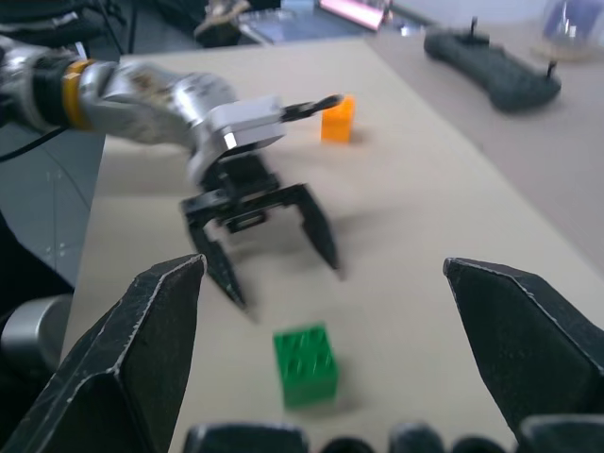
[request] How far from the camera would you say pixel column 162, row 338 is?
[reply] 7.1 cm
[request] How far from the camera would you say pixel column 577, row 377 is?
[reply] 6.0 cm
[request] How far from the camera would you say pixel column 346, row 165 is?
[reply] 37.2 cm
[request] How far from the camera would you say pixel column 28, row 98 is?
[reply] 30.0 cm
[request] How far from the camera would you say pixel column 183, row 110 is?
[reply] 29.2 cm
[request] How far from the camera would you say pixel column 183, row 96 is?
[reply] 29.4 cm
